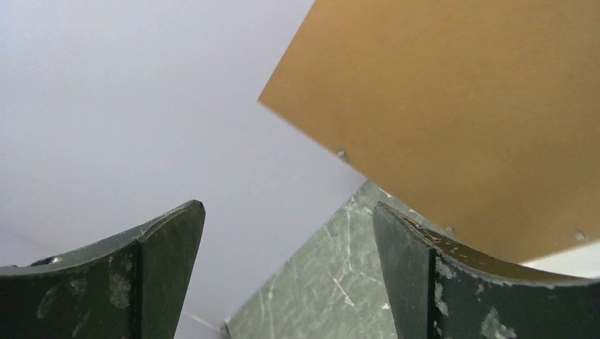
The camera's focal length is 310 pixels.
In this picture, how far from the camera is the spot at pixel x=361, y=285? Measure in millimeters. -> 606 mm
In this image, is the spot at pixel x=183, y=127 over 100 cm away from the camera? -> no
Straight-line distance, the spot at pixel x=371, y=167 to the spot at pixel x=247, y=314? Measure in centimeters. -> 56.2 cm
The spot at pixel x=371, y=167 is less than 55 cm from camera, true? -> yes
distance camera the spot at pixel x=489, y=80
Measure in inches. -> 10.2 in
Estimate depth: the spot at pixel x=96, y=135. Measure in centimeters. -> 51.5 cm
